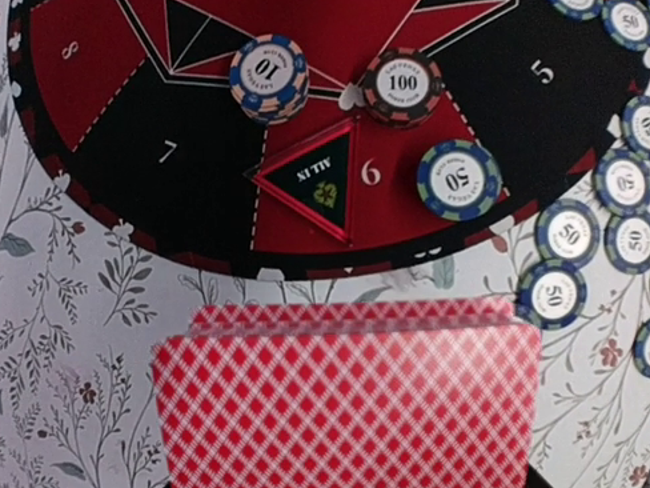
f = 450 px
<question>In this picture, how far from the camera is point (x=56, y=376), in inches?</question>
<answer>Close to 10.4 inches.</answer>
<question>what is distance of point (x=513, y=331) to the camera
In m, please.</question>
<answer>Point (x=513, y=331) sits about 0.066 meters away.</answer>
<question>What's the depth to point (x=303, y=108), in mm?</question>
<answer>It's roughly 241 millimeters from the lens.</answer>
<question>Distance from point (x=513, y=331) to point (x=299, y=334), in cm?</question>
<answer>Somewhere around 3.3 centimeters.</answer>
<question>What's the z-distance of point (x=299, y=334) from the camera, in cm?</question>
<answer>Its depth is about 6.7 centimeters.</answer>
